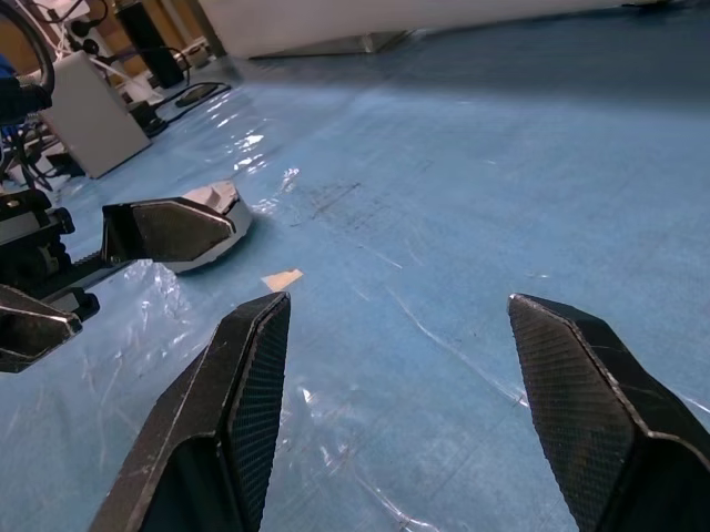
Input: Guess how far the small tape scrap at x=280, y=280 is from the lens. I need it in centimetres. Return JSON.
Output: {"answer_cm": 31.9}
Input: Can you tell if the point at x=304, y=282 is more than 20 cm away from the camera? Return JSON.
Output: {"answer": true}
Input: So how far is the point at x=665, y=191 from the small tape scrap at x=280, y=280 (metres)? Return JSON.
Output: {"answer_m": 0.246}
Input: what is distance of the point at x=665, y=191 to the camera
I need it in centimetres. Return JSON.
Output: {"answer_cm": 24.6}
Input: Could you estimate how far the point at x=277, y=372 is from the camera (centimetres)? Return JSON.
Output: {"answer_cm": 8.9}
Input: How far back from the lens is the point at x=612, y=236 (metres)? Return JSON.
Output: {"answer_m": 0.234}
